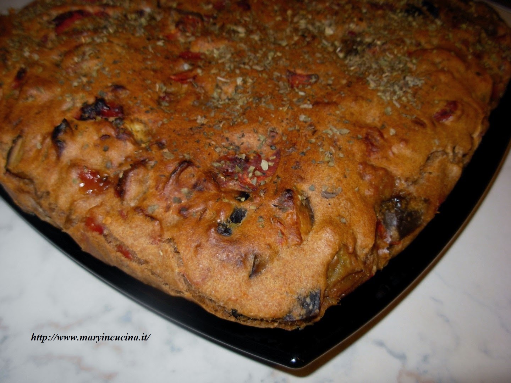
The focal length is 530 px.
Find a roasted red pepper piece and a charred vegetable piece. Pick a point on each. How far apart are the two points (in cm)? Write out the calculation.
Roasted red pepper piece: at (248, 170), depth ≈ 25.8 cm
Charred vegetable piece: at (100, 110), depth ≈ 26.6 cm
Offset across the image ≈ 7.9 cm
Depth offset = 26.6 − 25.8 = 0.8 cm
Distance = √(offset across the image² + depth offset²) = √(7.9² + 0.8²) = 7.9 cm
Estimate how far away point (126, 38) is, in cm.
29.5
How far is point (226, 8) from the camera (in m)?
0.32
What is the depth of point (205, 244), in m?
0.24
